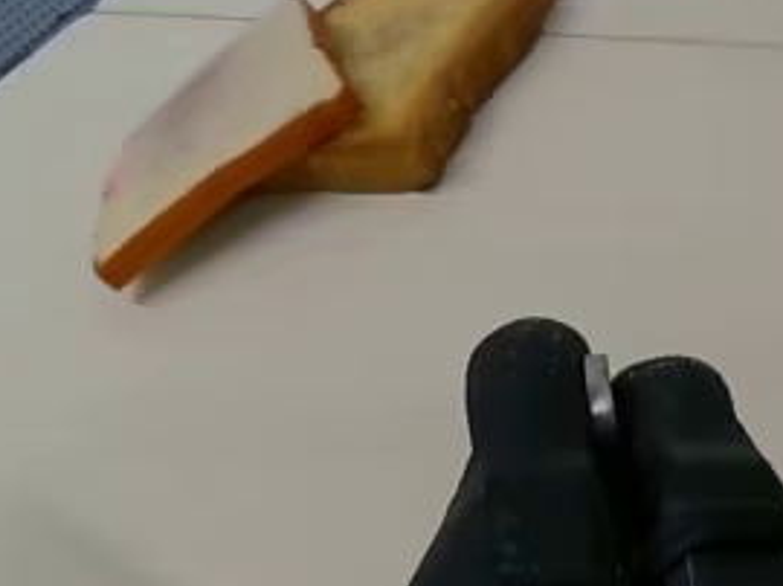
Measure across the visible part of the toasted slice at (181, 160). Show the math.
Real size ≈ 10.4 cm
Edges: (95, 224), (326, 54)
Size in pixels = √((326 − 95)² + (224 − 54)²) = 287 px
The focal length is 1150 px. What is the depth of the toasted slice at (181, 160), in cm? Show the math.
Depth = focal length × real size ÷ size in pixels = 1150 × 10.4 ÷ 287 = 41.7 cm
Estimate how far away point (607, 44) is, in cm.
38.7
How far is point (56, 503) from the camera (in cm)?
33.2
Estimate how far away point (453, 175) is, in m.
0.368
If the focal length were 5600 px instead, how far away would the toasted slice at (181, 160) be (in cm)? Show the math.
Depth = focal length × real size ÷ size in pixels = 5600 × 10.4 ÷ 287 = 202.9 cm
